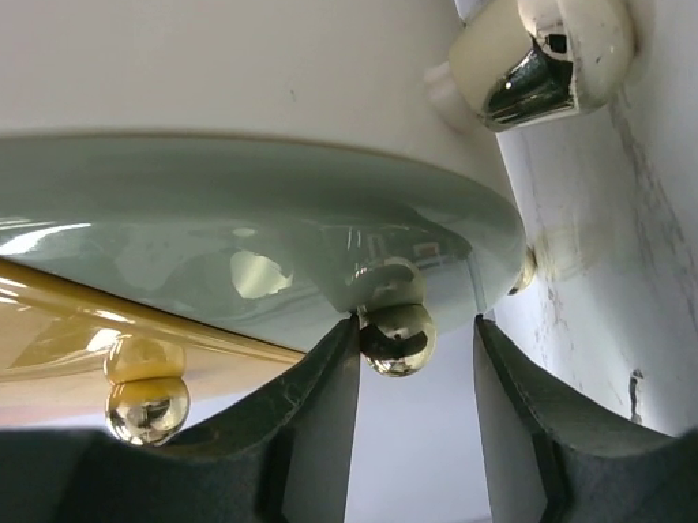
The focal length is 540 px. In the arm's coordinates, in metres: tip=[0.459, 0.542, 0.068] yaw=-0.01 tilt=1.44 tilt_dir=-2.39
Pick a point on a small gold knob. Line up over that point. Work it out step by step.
Small gold knob: pixel (146, 411)
Spot straight below the gripper: (417, 327)
Error right in the image: about 0.010 m, after correcting for the viewing angle (in raw pixels, the point is left of the landing spot)
Error up in the image: about -0.002 m
Image right, in the arm's axes = (cos(yaw), sin(yaw)) = (cos(-0.01), sin(-0.01)) = (1.000, -0.010)
Image up, in the arm's axes = (-sin(yaw), cos(yaw)) = (0.010, 1.000)
Move = error right * image right + error up * image up = 0.010 * (1.000, -0.010) + (-0.002) * (0.010, 1.000) = (0.010, -0.002) m
Goal = tip + move = (0.459, 0.542) + (0.010, -0.002) = (0.469, 0.540) m
Length of the move = sqrt(0.010^2 + (-0.002)^2) = 0.010 m
Lined up to begin with (within 0.02 m)? 0.010 < 0.02, so yes
